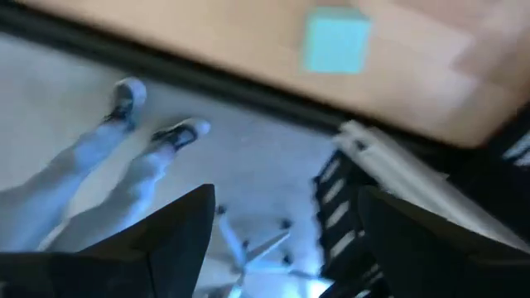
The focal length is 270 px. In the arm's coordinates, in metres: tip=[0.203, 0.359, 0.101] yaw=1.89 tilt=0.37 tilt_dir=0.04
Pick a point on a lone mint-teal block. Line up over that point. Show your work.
Lone mint-teal block: at (336, 40)
Spot straight below the gripper: (296, 69)
Error right in the picture ≈ 0.020 m
Error up in the picture ≈ 0.032 m
Picture right, in the arm's axes = (cos(yaw), sin(yaw)) = (cos(1.89), sin(1.89)) = (-0.314, 0.949)
Picture up, in the arm's axes = (-sin(yaw), cos(yaw)) = (-0.949, -0.314)
Move = error right · picture right + error up · picture up = 0.020 · (-0.314, 0.949) + 0.032 · (-0.949, -0.314) = (-0.037, 0.009) m
Target = tip + move = (0.203, 0.359) + (-0.037, 0.009) = (0.166, 0.368) m
Length of the move = √((-0.037)² + 0.009²) = 0.038 m
Already lined up (within 0.02 m)? 0.038 ≥ 0.02, so no
